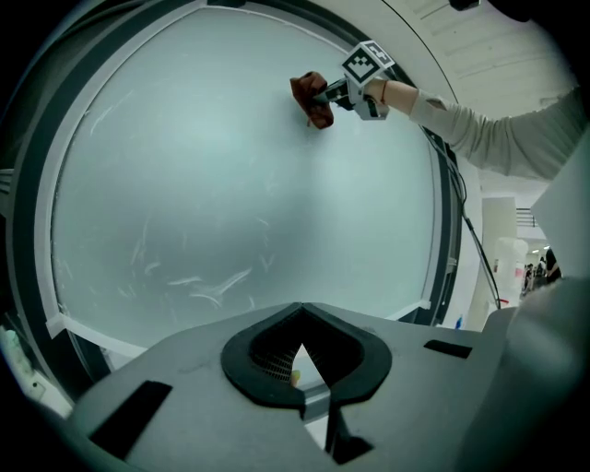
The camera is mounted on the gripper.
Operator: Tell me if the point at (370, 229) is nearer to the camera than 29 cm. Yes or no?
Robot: no
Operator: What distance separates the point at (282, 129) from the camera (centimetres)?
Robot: 26.8 cm
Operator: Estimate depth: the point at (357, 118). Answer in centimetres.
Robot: 36.2 cm
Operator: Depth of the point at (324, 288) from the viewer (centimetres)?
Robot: 33.7 cm
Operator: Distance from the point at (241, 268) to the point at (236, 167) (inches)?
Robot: 7.7 in
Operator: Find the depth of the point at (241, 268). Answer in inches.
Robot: 10.0 in
